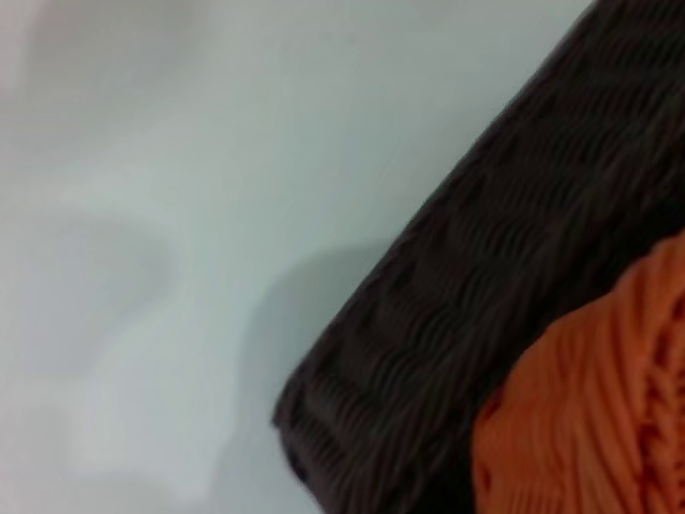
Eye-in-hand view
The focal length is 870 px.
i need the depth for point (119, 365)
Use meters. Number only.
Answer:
0.272
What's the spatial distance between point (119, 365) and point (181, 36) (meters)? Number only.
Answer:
0.101
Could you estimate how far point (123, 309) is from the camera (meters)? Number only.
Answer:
0.269
